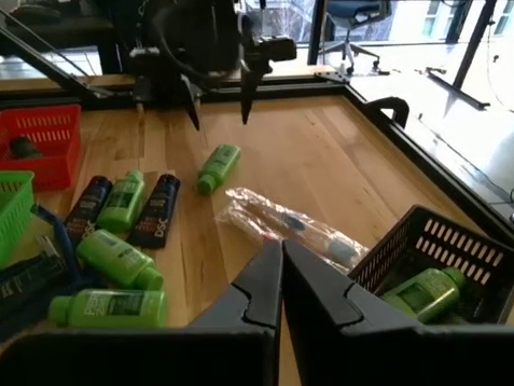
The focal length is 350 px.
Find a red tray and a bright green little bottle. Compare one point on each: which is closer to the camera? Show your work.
Red tray: pixel (47, 123), depth ≈ 53.3 cm
Bright green little bottle: pixel (117, 218), depth ≈ 39.1 cm
Depths: 39.1 < 53.3
Closer: bright green little bottle
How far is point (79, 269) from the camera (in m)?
0.346
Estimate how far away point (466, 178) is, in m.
2.002
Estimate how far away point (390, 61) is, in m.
3.449
